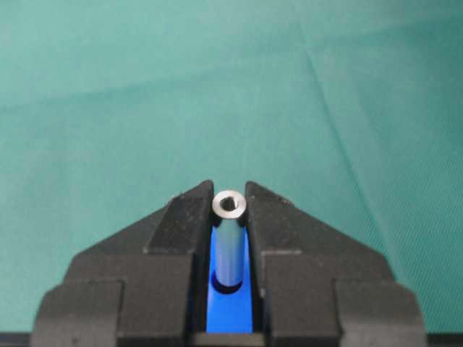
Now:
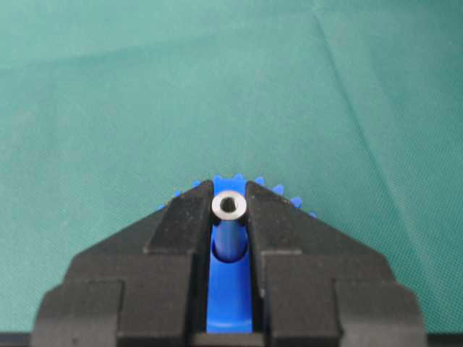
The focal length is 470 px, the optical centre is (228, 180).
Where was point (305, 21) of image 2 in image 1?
[298, 59]
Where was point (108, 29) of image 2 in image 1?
[114, 66]
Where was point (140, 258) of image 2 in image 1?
on the gripper
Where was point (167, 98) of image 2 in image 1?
[169, 133]
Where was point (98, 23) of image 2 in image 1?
[104, 60]
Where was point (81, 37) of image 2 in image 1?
[89, 74]
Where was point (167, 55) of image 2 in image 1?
[169, 91]
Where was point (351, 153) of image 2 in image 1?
[340, 185]
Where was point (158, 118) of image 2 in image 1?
[160, 152]
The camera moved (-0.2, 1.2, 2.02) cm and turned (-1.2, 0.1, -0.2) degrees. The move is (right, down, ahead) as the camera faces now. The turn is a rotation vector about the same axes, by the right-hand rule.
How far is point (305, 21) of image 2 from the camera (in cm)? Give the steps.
Match in image 1: (298, 59)
Lens distortion: small
With the camera's turn undone = (298, 59) rotated by (1.2, -0.1, 0.2) degrees = (298, 49)
Disparity in y = 49 - 21 = 28 px
Pixels from centre = 49 - 180 = -131 px
Depth = (focal length × move down - pixels from centre × move ahead) / disparity = (470 × 1.2 - (-131) × 2.02) / 28 = (564 - (-264.62)) / 28 = 828.62 / 28 = 29.6 cm
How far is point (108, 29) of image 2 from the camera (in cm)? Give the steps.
Match in image 1: (114, 66)
Lens distortion: small
With the camera's turn undone = (114, 66) rotated by (1.2, -0.1, 0.2) degrees = (113, 55)
Disparity in y = 55 - 29 = 26 px
Pixels from centre = 55 - 180 = -125 px
Depth = (focal length × move down - pixels from centre × move ahead) / disparity = (470 × 1.2 - (-125) × 2.02) / 26 = (564 - (-252.5)) / 26 = 816.5 / 26 = 31.4 cm
